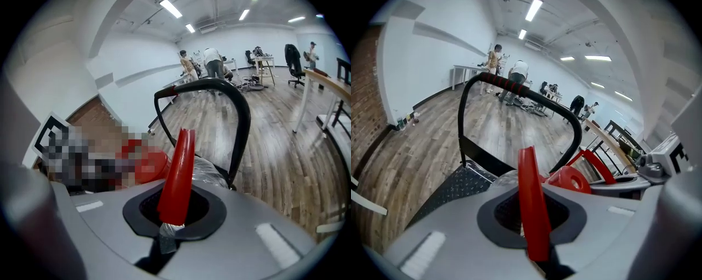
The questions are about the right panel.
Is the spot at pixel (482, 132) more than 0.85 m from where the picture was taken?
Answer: Yes
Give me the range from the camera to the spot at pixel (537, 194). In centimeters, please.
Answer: Roughly 7.2 cm
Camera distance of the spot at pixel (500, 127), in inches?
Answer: Roughly 56.0 in
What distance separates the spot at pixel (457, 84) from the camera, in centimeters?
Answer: Roughly 215.1 cm
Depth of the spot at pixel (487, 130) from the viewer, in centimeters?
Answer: Roughly 123.4 cm
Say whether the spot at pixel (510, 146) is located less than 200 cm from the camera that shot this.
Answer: Yes
